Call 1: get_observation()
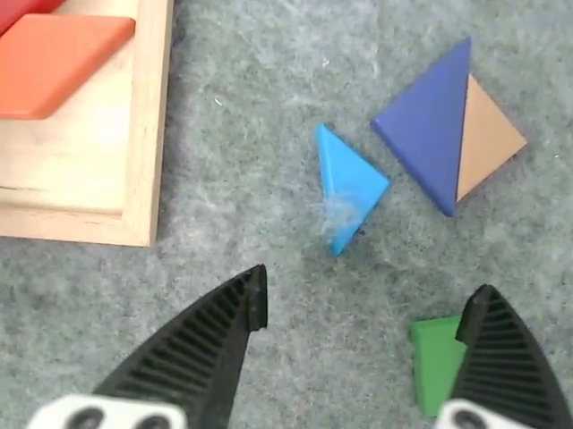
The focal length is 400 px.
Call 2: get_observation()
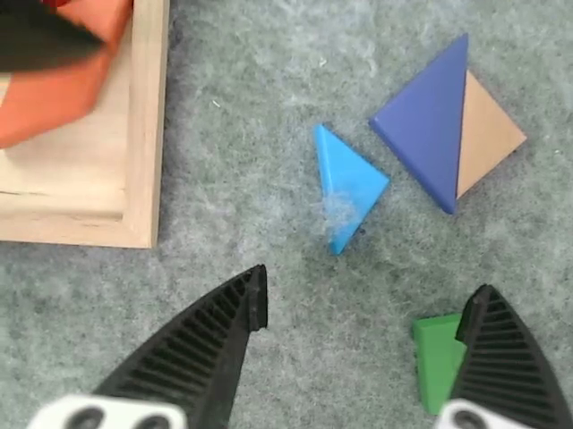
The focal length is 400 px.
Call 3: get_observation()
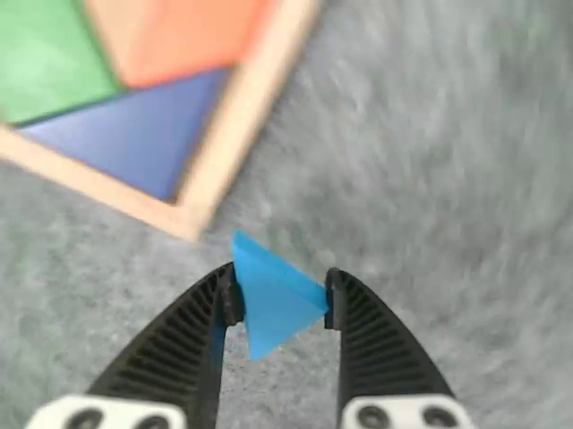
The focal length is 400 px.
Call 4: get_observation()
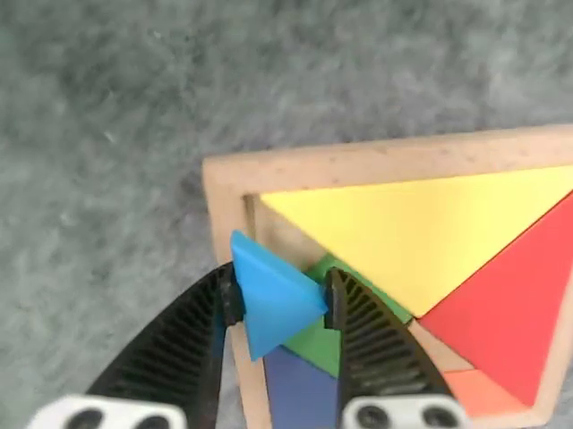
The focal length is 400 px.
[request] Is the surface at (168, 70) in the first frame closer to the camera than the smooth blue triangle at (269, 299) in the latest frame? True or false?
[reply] false
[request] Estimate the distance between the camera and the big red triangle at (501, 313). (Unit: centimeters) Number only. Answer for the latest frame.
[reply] 13.6
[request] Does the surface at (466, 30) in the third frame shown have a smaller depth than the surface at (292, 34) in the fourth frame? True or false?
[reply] false
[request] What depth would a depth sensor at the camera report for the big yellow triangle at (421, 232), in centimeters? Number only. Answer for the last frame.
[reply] 12.1
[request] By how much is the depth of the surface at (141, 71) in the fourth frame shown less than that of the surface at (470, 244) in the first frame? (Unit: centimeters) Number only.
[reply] 5.4
